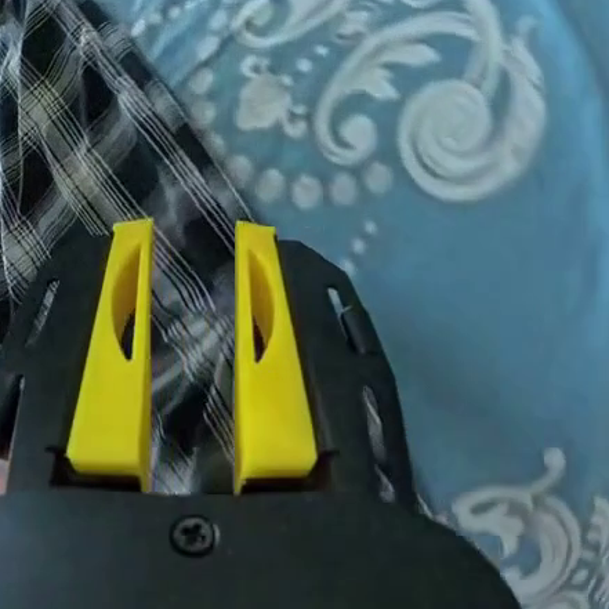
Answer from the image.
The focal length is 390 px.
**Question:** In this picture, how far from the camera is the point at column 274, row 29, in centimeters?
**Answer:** The depth is 16.7 cm.

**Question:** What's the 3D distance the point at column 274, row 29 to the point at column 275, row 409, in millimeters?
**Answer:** That's roughly 184 mm.

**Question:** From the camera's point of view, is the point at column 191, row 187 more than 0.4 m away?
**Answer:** no

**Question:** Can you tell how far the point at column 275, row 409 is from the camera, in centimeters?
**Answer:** The point at column 275, row 409 sits about 7.3 cm away.

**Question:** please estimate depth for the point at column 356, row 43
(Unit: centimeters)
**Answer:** About 16.1 cm from the camera.

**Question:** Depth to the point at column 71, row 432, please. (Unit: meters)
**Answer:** Roughly 0.059 m.

